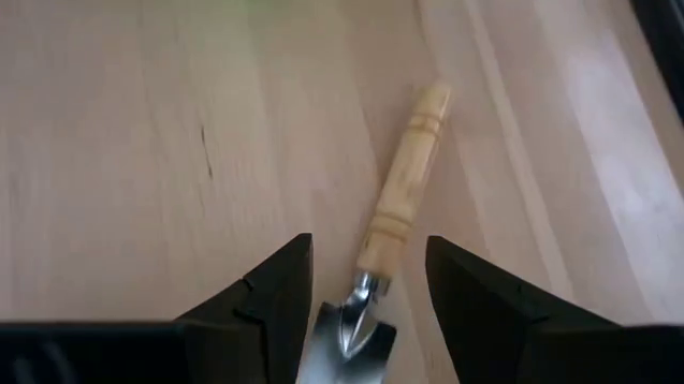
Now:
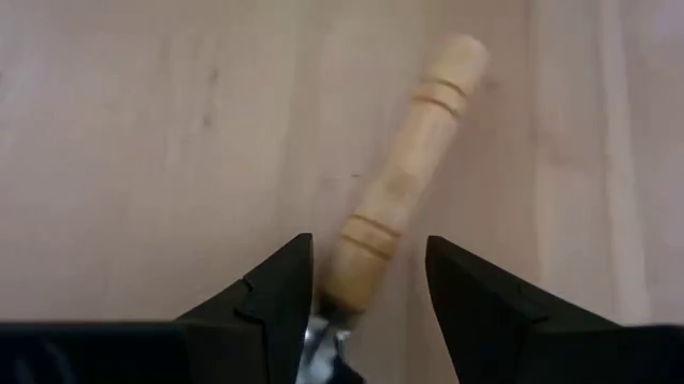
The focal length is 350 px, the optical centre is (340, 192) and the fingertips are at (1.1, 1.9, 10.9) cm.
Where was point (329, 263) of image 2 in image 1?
[361, 247]
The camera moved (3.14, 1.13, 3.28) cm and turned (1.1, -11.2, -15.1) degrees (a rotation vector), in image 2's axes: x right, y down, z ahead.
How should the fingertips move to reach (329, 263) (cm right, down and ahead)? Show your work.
Match in image 1: (361, 247)
Lens distortion: small
Without the rotation = (361, 247) rotated by (-1.1, 11.2, 15.1) degrees = (414, 268)
Parallax in x = 414 - 329 = 85 px
Pixels from centre = 414 - 340 = 74 px
Depth = (focal length * move right - pixels from centre * move ahead) / parallax = (350 * 3.14 - 74 * 3.28) / 85 = (1099 - 242.72) / 85 = 856.28 / 85 = 10.1 cm
Right of the camera = (x - centre x) * depth / focal length = (329 - 340) * 10.1 / 350 = -0.3 cm
Down from the camera = (y - centre y) * depth / focal length = (263 - 192) * 10.1 / 350 = 2.0 cm
Offset = (right, down, depth) - fingertips = (-0.3, 2.0, 10.1) - (1.1, 1.9, 10.9) = (-1.4, 0.1, -0.8) cm
Between the fingers? yes
